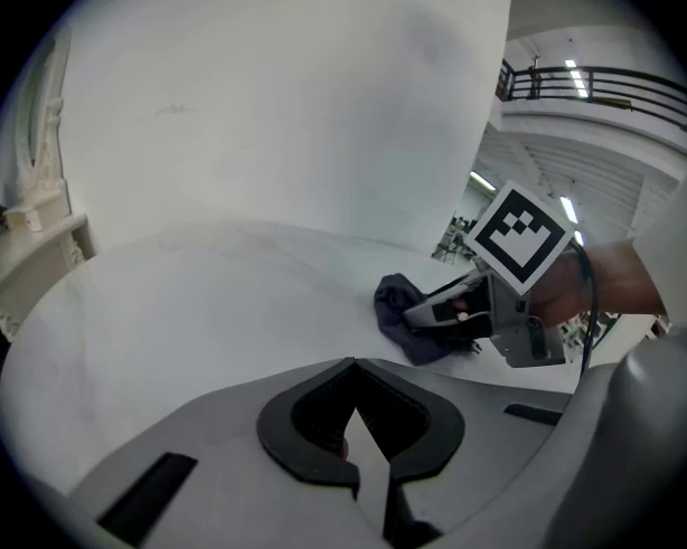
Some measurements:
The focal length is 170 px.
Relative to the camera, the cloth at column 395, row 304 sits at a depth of 21.0 centimetres.
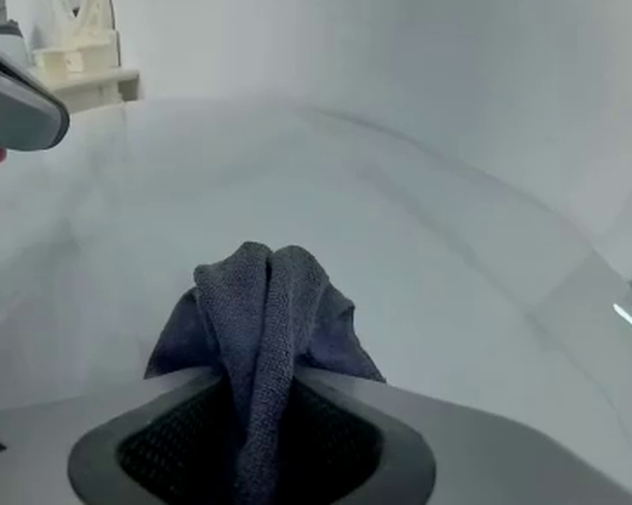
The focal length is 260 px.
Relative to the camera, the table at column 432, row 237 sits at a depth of 24.2 centimetres.
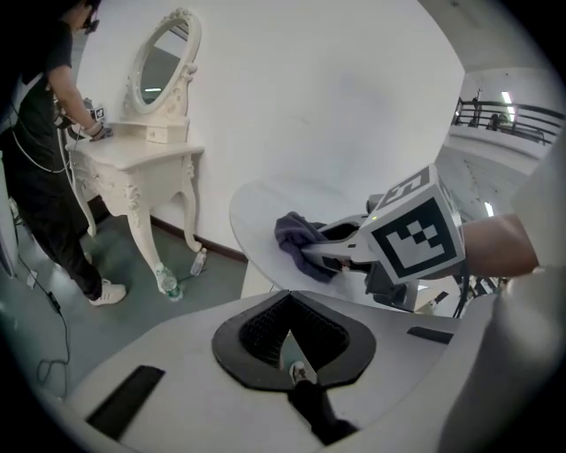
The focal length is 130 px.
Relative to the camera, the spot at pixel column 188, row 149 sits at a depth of 50.6 centimetres.
